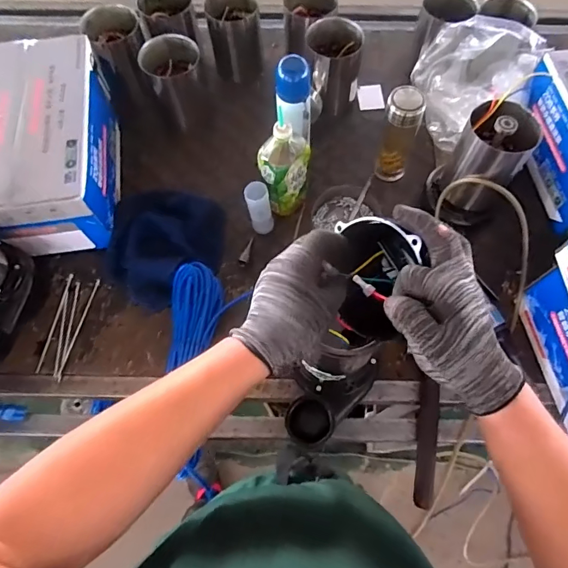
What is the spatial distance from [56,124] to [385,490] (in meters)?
1.39

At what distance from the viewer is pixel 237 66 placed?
992mm

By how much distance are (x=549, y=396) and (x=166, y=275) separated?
737 mm

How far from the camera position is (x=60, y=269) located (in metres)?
0.85

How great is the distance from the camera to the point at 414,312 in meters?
0.34

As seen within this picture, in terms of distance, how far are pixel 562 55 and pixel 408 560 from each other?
3.071 ft

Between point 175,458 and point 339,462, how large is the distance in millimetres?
1167

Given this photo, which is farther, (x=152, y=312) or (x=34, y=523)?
(x=152, y=312)

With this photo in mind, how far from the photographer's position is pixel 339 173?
99.3 cm

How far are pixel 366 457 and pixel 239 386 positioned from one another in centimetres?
118.7

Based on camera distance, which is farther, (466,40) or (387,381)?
(466,40)

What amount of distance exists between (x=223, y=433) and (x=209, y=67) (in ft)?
2.78

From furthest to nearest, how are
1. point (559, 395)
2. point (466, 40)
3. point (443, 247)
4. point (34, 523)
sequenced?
1. point (466, 40)
2. point (559, 395)
3. point (443, 247)
4. point (34, 523)

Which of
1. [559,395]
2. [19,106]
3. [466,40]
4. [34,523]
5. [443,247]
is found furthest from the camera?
[466,40]

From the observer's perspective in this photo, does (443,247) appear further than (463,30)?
No

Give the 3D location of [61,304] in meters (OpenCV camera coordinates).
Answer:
(-0.420, 0.040, 0.815)

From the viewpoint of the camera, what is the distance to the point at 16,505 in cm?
31.0

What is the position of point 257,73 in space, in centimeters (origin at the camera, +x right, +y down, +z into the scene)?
(-6.2, -50.9, 101.2)

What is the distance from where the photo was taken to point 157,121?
41.09 inches

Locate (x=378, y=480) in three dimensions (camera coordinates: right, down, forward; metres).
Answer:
(0.323, 0.665, 1.419)

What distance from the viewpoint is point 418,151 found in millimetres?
941

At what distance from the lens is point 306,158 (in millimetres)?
788

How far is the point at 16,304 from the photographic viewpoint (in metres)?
0.74
